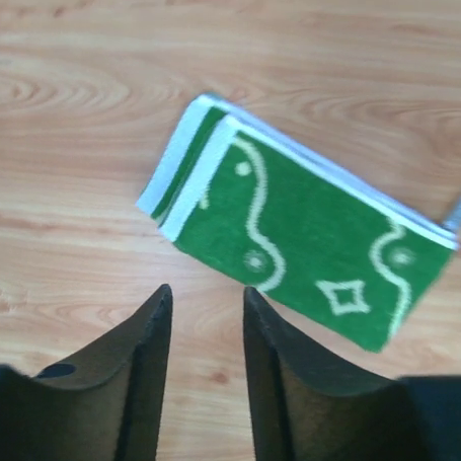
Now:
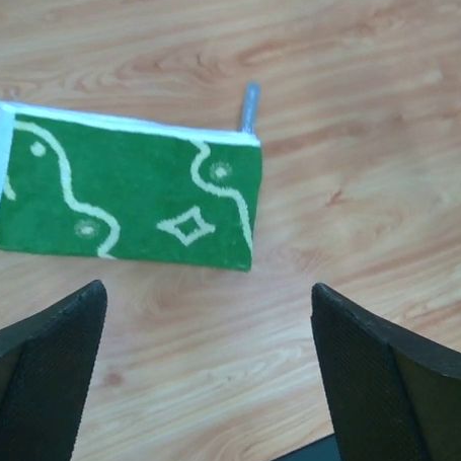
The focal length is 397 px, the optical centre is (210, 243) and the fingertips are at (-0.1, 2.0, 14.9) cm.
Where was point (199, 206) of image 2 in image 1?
[363, 281]
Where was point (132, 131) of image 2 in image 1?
[338, 186]
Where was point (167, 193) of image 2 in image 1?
[341, 257]
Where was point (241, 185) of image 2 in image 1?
[414, 280]
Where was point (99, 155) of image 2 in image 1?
[296, 196]
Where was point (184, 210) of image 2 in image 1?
[348, 279]
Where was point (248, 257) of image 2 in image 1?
[384, 344]
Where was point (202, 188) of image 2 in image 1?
[374, 266]
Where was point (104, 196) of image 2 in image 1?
[283, 236]
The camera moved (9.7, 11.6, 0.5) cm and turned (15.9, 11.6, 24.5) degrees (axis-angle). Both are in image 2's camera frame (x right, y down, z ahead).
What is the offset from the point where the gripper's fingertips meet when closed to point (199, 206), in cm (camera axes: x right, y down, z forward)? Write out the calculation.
Match in image 1: (363, 281)
Lens distortion: small
Corrected for the turn = (363, 281) rotated by (-15.9, -11.6, -24.5) degrees = (308, 338)
Shift in y = 338 - 206 = 132 px
Pixels from centre = 338 - 243 = 95 px
Depth = (focal length · move down - pixels from centre · move ahead) / shift = (397 · 11.6 - 95 · 0.5) / 132 = (4605.2 - 47.5) / 132 = 4557.7 / 132 = 34.5 cm
Right of the camera = (x - centre x) · depth / focal length = (199 - 210) · 34.5 / 397 = -1.0 cm
Down from the camera = (y - centre y) · depth / focal length = (206 - 243) · 34.5 / 397 = -3.2 cm
Offset = (right, down, depth) - fingertips = (-1.0, -3.2, 34.5) - (-0.1, 2.0, 14.9) = (-0.9, -5.2, 19.6) cm
Would the fingertips close on that exact spot? no
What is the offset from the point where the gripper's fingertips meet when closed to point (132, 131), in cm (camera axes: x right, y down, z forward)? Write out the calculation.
Match in image 1: (338, 186)
Lens distortion: small
Corrected for the turn = (338, 186) rotated by (-15.9, -11.6, -24.5) degrees = (244, 265)
Shift in y = 265 - 131 = 134 px
Pixels from centre = 265 - 243 = 22 px
Depth = (focal length · move down - pixels from centre · move ahead) / shift = (397 · 11.6 - 22 · 0.5) / 134 = (4605.2 - 11) / 134 = 4594.2 / 134 = 34.3 cm
Right of the camera = (x - centre x) · depth / focal length = (132 - 210) · 34.3 / 397 = -6.7 cm
Down from the camera = (y - centre y) · depth / focal length = (131 - 243) · 34.3 / 397 = -9.7 cm
Offset = (right, down, depth) - fingertips = (-6.7, -9.7, 34.3) - (-0.1, 2.0, 14.9) = (-6.6, -11.7, 19.4) cm
Would the fingertips close on that exact spot? no
